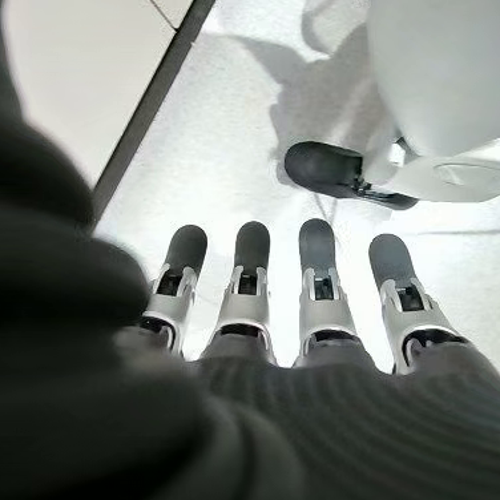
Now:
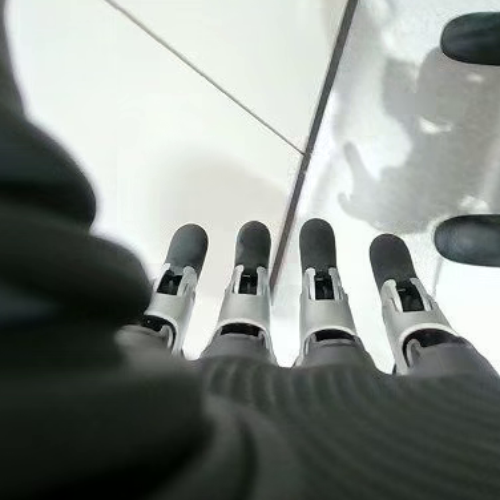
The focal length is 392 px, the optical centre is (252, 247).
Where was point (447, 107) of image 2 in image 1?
[331, 33]
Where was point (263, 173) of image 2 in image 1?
[124, 35]
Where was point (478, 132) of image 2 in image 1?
[350, 66]
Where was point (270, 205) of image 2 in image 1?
[129, 78]
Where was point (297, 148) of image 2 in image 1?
[171, 23]
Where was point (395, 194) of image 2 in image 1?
[264, 109]
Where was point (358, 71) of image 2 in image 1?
out of view
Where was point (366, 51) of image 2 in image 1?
out of view
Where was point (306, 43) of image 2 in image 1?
out of view
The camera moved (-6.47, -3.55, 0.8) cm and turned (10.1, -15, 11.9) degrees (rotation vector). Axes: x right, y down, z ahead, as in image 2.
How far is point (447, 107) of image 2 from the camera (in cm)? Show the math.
Match in image 1: (331, 33)
Lens distortion: small
Corrected for the turn = (331, 33) rotated by (-10.1, 15, -11.9) degrees = (394, 82)
Shift in x = 394 - 447 = -53 px
Pixels from centre = 394 - 252 = 142 px
Depth = (focal length * move right - pixels from centre * move ahead) / shift = (392 * (-6.47) - 142 * 0.8) / (-53) = (-2536.24 - 113.6) / (-53) = -2649.84 / (-53) = 50.0 cm
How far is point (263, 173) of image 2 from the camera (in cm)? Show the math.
Match in image 1: (124, 35)
Lens distortion: small
Corrected for the turn = (124, 35) rotated by (-10.1, 15, -11.9) degrees = (206, 143)
Shift in x = 206 - 263 = -57 px
Pixels from centre = 206 - 252 = -46 px
Depth = (focal length * move right - pixels from centre * move ahead) / shift = (392 * (-6.47) - (-46) * 0.8) / (-57) = (-2536.24 - (-36.8)) / (-57) = -2499.44 / (-57) = 43.8 cm
